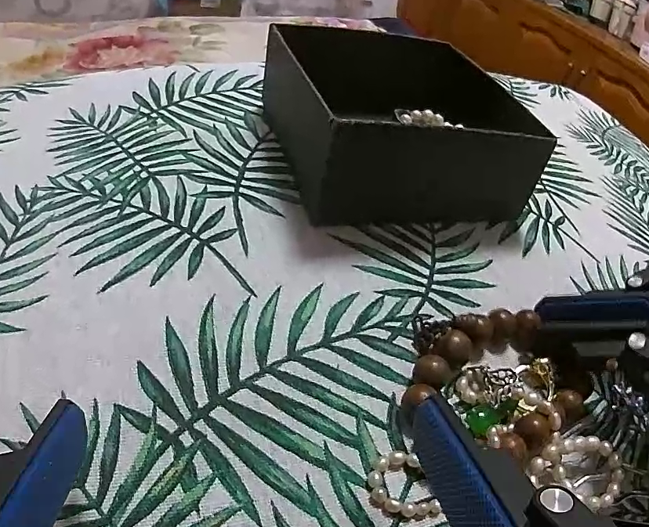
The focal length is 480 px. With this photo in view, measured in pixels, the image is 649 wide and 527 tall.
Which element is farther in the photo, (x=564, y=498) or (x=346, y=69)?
(x=346, y=69)

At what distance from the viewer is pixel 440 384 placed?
0.167 metres

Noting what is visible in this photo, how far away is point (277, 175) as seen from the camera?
0.249 meters

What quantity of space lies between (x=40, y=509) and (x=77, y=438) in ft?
0.088

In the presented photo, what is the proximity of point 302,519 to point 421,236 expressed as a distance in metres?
0.147

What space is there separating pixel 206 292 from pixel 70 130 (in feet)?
0.510

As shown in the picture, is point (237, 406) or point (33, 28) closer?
point (237, 406)

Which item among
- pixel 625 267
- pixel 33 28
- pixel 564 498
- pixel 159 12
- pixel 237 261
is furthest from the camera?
pixel 159 12

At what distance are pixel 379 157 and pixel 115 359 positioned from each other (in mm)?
134

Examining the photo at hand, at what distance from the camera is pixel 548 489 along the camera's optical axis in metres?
0.076

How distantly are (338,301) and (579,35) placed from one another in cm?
157.7

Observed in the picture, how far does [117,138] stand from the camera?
0.249 metres

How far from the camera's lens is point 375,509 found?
0.136 meters

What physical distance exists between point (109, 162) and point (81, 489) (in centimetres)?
17.4

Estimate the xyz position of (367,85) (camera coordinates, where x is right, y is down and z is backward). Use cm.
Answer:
(3.1, -11.8, -30.8)

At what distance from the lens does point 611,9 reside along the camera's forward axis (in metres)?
1.406

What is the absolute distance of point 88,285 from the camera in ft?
0.575

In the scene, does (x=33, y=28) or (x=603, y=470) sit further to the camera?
(x=33, y=28)

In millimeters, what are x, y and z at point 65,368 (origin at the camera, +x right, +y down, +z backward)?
(-89, 37, -147)

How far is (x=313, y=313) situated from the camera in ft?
0.617

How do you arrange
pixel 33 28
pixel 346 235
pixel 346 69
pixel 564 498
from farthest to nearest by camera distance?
pixel 33 28, pixel 346 69, pixel 346 235, pixel 564 498

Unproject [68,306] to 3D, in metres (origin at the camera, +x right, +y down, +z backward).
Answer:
(-0.097, 0.016, -0.166)

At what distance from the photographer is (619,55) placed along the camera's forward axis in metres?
1.173
